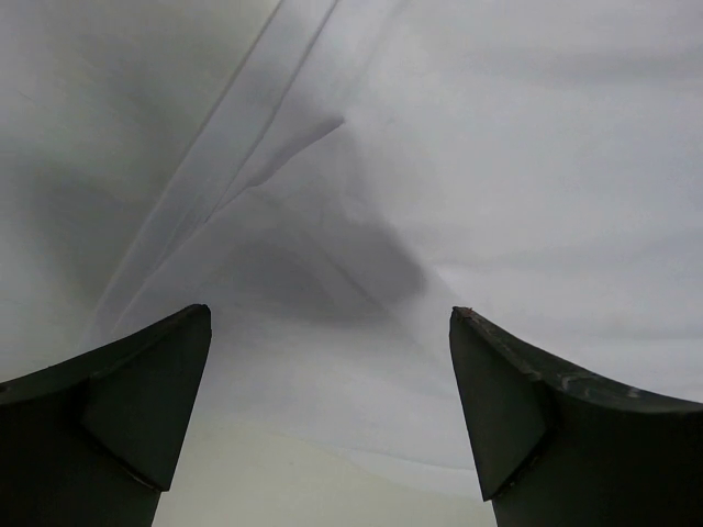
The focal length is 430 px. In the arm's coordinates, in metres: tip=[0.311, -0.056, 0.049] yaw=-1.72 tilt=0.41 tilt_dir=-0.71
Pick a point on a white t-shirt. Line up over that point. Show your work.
White t-shirt: pixel (527, 165)
Spot straight below the gripper: (313, 268)
Error right in the picture ≈ 0.085 m
Error up in the picture ≈ 0.040 m
Picture right, in the arm's axes = (cos(yaw), sin(yaw)) = (cos(-1.72), sin(-1.72)) = (-0.149, -0.989)
Picture up, in the arm's axes = (-sin(yaw), cos(yaw)) = (0.989, -0.149)
Move = error right × picture right + error up × picture up = 0.085 × (-0.149, -0.989) + 0.040 × (0.989, -0.149) = (0.027, -0.090) m
New position = tip + move = (0.311, -0.056) + (0.027, -0.090) = (0.338, -0.146) m
Length of the move = √(0.027² + (-0.090)²) = 0.094 m
Lined up already (within 0.02 m)? 0.094 ≥ 0.02, so no
